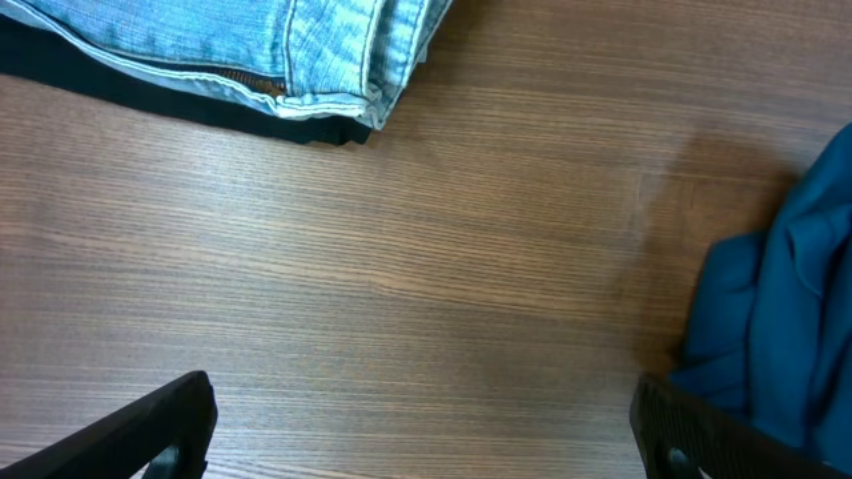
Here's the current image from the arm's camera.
How far do the fingertips need to slide left or right to match up with the black cloth at pixel column 40, row 57? Give it in millimetres. Roughly is fine.
216 millimeters left
How far do the fingertips need to slide left or right to match up with the blue knit fabric at pixel column 767, row 354? Give it in millimetres. Roughly is fine.
203 millimeters right
Forward distance along the approach axis, fingertips to the blue knit fabric at pixel column 767, row 354? Give it in millimetres. Roughly is fine.
128 millimeters
To get the black cloth at pixel column 40, row 57 straight ahead of the gripper, up or down in its camera view?
up
Would the hand remain short of the black cloth at pixel column 40, row 57 following a 300 millimeters forward move along its axis? Answer yes or no.
no
